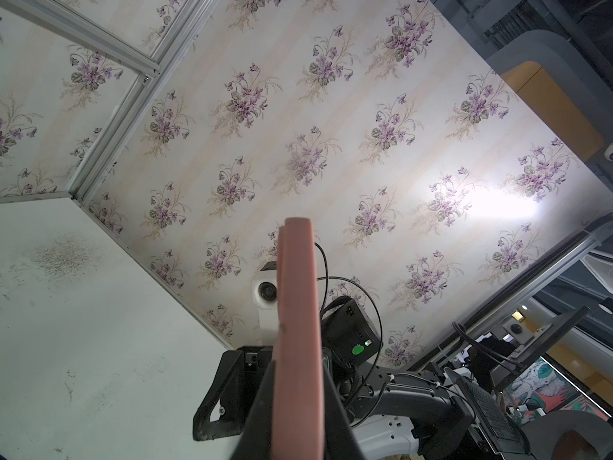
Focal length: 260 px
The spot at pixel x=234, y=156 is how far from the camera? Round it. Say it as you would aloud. seventy centimetres
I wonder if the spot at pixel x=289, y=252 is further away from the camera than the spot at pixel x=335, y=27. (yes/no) no
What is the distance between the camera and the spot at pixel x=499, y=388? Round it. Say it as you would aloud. fifty-six centimetres
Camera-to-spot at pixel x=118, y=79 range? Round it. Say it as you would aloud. sixty centimetres
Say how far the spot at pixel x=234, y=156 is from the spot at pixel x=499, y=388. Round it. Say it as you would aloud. eighty centimetres
